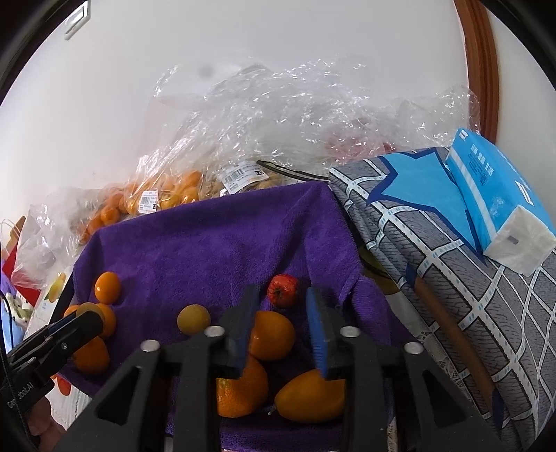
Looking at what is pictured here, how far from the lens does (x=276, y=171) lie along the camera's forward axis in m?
0.25

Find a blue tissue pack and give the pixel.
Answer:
[493, 194]

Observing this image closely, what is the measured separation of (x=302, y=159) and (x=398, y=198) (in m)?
0.14

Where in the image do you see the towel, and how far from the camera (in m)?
[208,243], 0.213 m

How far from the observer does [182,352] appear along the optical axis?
6.7cm

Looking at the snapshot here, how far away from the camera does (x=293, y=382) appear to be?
88mm

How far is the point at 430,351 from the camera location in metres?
0.10

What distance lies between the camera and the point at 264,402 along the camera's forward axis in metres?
0.09

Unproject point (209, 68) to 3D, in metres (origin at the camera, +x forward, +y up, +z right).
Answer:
(0.249, 0.270, -0.116)

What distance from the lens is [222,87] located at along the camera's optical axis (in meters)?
0.27

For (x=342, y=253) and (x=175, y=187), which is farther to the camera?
(x=175, y=187)

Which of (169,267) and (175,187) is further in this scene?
(175,187)

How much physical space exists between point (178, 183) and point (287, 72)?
0.782ft

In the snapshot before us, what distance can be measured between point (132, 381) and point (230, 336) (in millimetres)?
42

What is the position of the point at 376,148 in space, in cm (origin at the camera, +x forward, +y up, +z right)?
(22.6, 10.7, 11.5)

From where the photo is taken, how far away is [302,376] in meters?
0.09

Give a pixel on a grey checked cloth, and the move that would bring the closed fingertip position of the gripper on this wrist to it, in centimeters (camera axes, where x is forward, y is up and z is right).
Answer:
[434, 260], offset (-3.0, 2.3, 8.6)

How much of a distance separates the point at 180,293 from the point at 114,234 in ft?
0.53

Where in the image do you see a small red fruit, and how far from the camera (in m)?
(283, 291), 0.135 m

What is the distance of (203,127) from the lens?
28.9 centimetres

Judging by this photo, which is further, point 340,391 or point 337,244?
point 337,244
